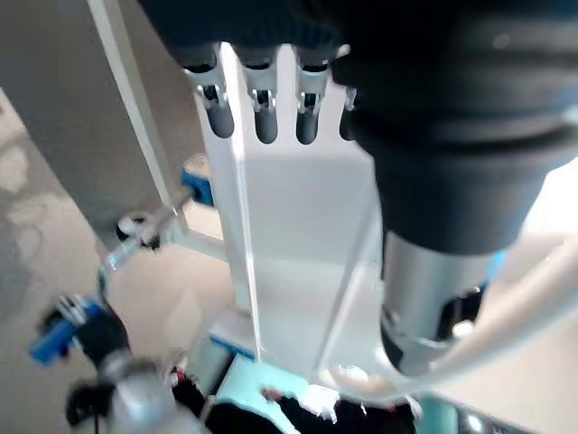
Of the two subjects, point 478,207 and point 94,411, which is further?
point 94,411

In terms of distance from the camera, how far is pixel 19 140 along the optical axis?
1.493ft

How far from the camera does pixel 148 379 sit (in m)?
0.33

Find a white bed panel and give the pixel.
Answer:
(302, 239)

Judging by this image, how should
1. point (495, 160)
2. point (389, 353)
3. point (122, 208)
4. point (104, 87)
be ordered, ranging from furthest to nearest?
1. point (122, 208)
2. point (104, 87)
3. point (389, 353)
4. point (495, 160)

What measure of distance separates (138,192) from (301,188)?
0.60 meters

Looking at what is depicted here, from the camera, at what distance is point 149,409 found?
1.042ft

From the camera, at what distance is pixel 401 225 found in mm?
70

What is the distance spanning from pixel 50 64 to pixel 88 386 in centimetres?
49.3

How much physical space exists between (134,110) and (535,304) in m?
0.55

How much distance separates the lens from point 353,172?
201mm

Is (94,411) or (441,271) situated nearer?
(441,271)

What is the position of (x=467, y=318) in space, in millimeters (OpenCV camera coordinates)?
(49, 25, 81)

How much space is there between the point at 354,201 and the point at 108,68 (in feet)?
1.92

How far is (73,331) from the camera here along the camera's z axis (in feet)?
1.13

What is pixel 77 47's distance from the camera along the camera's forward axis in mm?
479

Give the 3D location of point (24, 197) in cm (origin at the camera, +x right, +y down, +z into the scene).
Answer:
(-46.6, -6.1, 48.9)

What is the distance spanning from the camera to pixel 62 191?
539 millimetres

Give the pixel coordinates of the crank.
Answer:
(145,237)
